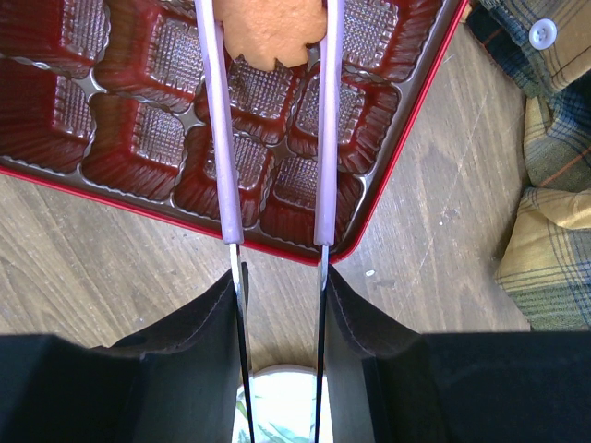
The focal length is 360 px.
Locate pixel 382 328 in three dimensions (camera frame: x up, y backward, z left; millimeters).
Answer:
(-24, -82, -19)

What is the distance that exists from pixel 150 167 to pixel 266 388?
0.588 feet

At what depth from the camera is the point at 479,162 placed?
22.5 cm

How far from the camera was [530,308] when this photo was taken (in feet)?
0.702

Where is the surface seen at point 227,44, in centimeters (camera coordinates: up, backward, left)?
(6.5, -13.1, 2.6)

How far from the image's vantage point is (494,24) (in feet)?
0.592

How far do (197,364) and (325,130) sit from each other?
7.7cm

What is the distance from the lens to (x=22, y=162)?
0.163m

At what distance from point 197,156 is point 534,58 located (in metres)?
0.174

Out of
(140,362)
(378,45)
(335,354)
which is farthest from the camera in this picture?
(378,45)

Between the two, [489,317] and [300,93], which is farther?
[489,317]

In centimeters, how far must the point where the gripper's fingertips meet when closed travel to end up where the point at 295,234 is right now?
4.2

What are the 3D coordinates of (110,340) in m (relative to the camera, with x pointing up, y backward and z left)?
(-0.084, -0.258, 0.135)

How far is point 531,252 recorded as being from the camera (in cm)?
21.4

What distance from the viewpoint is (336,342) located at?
3.53 inches

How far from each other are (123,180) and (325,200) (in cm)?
11.5

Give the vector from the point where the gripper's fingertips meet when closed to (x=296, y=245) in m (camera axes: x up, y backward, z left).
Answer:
(0.008, -0.034, -0.005)

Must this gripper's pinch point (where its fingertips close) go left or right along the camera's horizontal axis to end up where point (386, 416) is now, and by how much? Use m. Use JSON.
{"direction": "right", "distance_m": 0.019}

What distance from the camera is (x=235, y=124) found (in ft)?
0.652

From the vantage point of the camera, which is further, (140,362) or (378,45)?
(378,45)

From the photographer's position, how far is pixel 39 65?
6.17 inches

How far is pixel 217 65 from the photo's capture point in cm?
11.1

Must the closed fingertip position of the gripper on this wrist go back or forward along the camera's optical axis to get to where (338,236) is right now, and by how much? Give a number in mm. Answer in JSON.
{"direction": "forward", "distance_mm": 33}

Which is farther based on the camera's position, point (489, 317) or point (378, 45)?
point (489, 317)

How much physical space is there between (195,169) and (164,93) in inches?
1.63

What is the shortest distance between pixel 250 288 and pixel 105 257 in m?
0.097

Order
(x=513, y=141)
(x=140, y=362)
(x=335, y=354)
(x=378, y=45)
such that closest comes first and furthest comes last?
(x=140, y=362) → (x=335, y=354) → (x=378, y=45) → (x=513, y=141)
